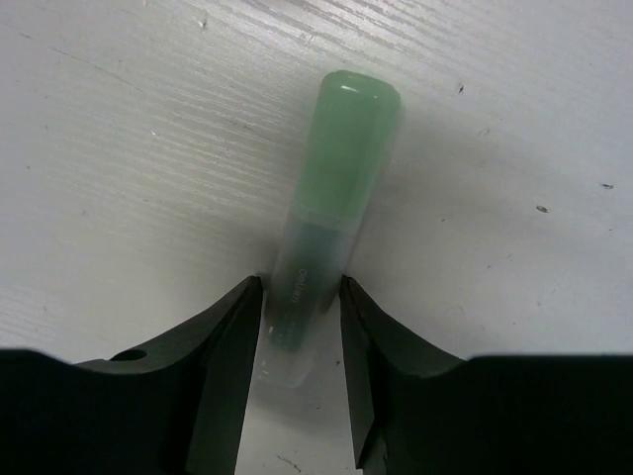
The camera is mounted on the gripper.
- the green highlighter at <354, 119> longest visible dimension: 10.5 centimeters
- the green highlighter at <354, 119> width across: 2.5 centimeters
